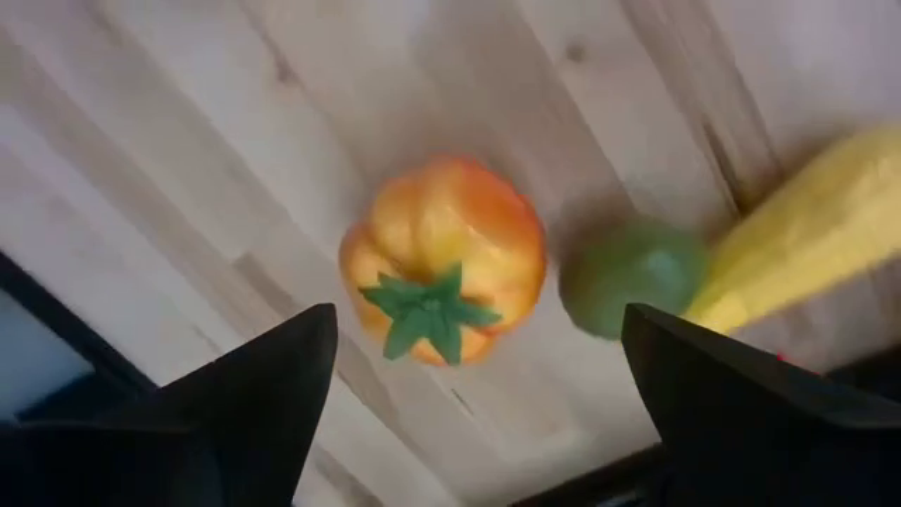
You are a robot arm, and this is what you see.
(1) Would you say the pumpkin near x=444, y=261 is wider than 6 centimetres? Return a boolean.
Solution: True
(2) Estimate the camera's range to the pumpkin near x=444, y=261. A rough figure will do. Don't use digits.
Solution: Fifteen centimetres.
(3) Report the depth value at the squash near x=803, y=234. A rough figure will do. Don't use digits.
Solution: Seventeen centimetres.
